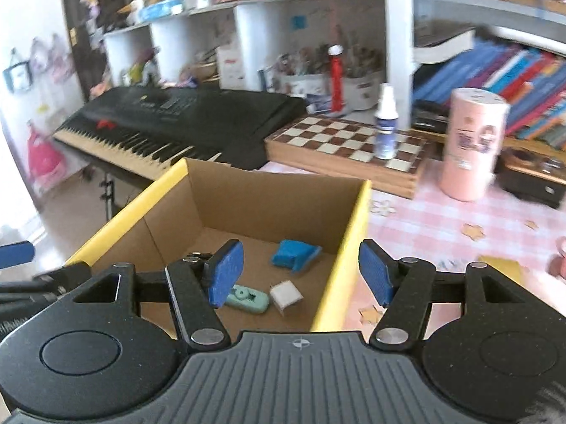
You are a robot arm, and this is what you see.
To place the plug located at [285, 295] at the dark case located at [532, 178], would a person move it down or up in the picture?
Up
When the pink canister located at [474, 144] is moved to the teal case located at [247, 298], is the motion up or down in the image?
Down
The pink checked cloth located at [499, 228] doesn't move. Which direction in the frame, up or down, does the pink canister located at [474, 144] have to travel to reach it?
Down
